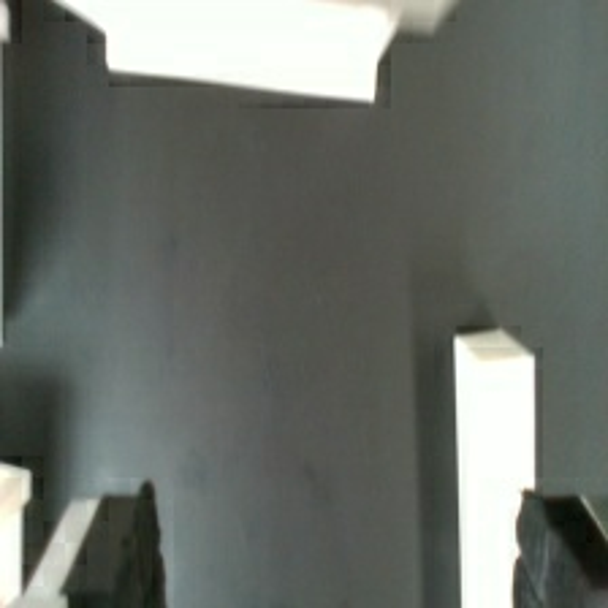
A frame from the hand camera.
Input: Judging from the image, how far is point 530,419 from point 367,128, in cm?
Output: 9.3 cm
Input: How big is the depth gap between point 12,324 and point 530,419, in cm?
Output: 2.8 cm
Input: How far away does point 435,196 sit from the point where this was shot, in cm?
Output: 19.0 cm
